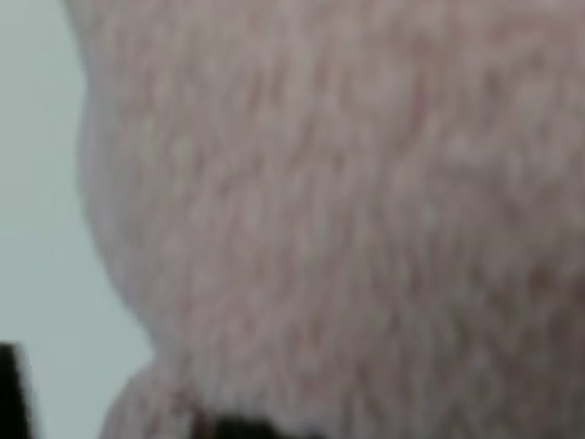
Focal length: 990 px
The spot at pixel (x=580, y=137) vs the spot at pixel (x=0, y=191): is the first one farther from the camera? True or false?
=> False
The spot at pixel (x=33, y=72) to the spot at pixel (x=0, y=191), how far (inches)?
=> 1.1 in
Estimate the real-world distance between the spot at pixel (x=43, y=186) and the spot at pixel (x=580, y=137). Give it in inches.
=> 6.3 in
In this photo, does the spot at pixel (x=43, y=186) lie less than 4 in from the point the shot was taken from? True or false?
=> False
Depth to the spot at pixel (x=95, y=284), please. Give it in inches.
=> 7.8 in
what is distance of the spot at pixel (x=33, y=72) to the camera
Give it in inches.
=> 7.7 in
